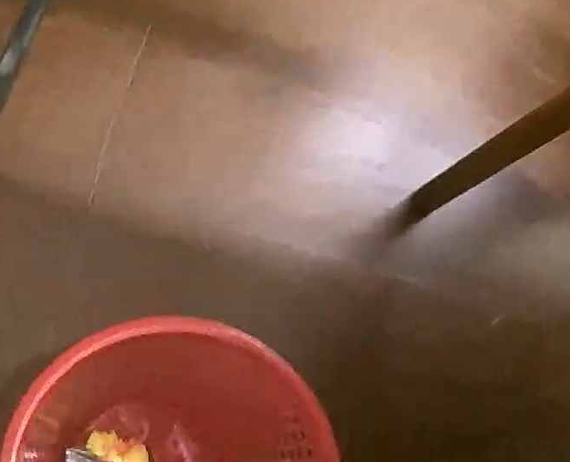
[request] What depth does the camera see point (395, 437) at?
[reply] ~52.9 centimeters
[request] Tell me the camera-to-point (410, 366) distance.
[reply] ~56.7 centimeters
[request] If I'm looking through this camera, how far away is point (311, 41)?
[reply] ~68.6 centimeters
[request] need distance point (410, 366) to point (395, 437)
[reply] ~8.2 centimeters
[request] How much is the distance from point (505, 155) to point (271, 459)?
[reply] ~38.2 centimeters
